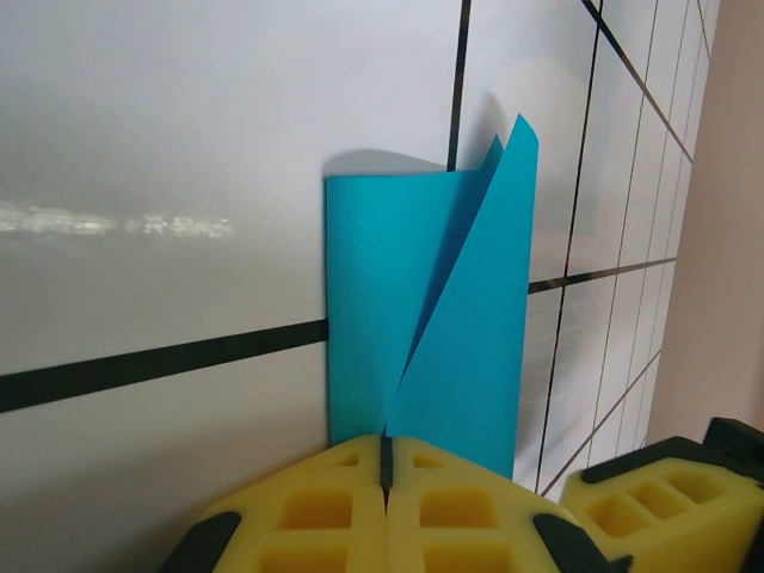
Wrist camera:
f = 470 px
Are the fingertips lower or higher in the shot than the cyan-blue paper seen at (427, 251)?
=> The fingertips are lower in the shot.
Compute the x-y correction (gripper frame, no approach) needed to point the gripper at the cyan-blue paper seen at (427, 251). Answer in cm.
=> The alignment correction needed for the cyan-blue paper seen at (427, 251) in the gripper's frame is 0.8 centimeters right and 3.6 centimeters up.
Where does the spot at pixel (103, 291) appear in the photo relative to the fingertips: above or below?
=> In the photo, the spot at pixel (103, 291) is above the fingertips.
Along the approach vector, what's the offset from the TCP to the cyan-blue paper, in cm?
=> In the pointing direction, the distance still to close between the jaws and the cyan-blue paper is 2.3 centimeters.
